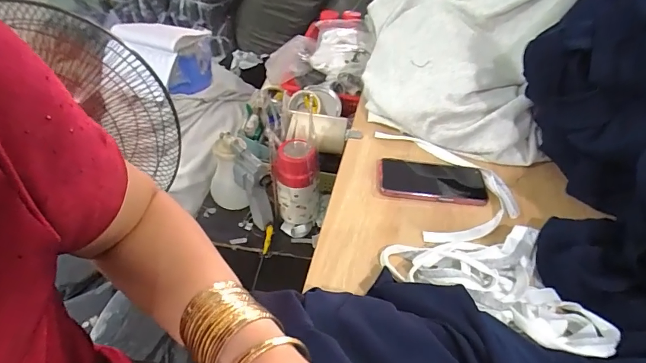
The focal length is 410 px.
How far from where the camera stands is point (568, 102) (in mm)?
504

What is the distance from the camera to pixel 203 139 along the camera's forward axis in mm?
1356

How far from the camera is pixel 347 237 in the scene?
20.95 inches

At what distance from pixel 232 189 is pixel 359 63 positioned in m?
0.497

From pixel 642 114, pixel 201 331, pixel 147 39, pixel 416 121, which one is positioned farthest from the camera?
pixel 147 39

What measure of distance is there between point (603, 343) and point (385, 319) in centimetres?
23.1

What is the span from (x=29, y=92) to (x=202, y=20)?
2.413 m

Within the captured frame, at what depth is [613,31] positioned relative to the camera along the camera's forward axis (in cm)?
47.3

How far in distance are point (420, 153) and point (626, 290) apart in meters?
0.329

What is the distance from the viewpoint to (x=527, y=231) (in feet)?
1.704

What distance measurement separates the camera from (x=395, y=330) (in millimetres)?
362

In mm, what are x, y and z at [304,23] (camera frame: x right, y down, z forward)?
(-90, -793, 2045)

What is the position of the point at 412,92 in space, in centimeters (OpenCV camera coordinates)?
(14.8, -14.7, 66.5)

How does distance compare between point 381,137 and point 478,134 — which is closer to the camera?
point 478,134

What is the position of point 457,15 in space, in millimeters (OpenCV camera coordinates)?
(242, -299, 718)

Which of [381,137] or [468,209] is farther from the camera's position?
[381,137]

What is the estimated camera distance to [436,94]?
630 millimetres

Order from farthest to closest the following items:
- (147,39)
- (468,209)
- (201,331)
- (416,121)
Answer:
(147,39) > (416,121) > (468,209) > (201,331)

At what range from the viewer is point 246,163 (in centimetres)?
87.7

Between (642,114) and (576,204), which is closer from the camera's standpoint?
(642,114)

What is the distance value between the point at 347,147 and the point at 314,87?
50.8cm

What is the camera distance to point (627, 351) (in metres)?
0.404

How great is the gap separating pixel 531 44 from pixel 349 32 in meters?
0.837
